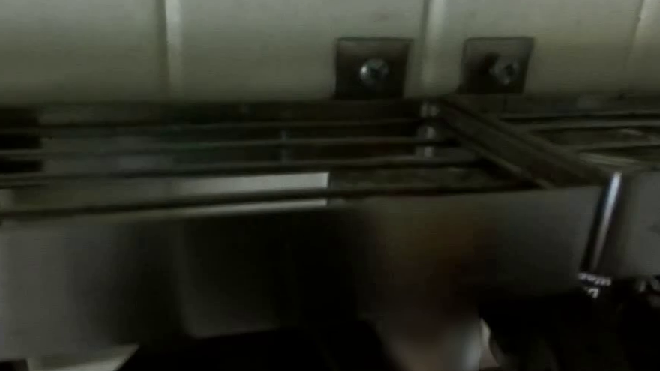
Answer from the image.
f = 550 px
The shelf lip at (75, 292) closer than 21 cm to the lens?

Yes.

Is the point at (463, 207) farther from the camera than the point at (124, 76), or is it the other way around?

The point at (124, 76).

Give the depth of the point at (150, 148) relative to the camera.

15.3 cm.

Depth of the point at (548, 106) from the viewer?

19.8 cm.

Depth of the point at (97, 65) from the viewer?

15.5 cm.

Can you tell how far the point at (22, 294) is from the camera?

8.6 cm.

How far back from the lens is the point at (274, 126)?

16.8 cm.

